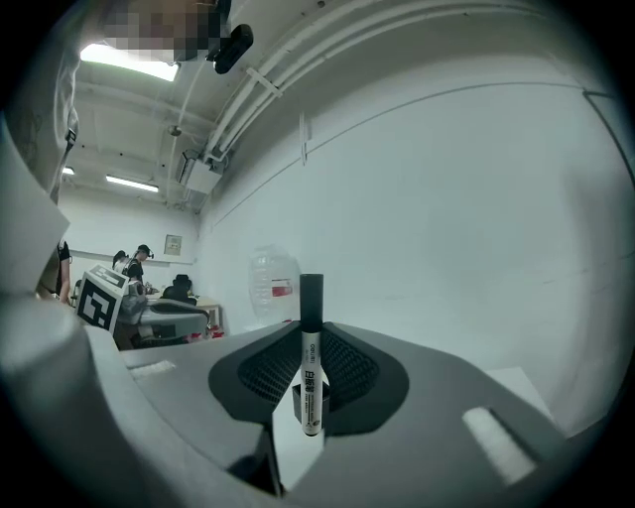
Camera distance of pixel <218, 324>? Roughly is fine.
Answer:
177 cm
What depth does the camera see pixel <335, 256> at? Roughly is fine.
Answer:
81 cm
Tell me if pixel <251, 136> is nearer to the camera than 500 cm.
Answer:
yes
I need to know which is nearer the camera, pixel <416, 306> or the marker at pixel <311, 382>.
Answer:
the marker at pixel <311, 382>
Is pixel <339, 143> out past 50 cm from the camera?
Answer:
yes
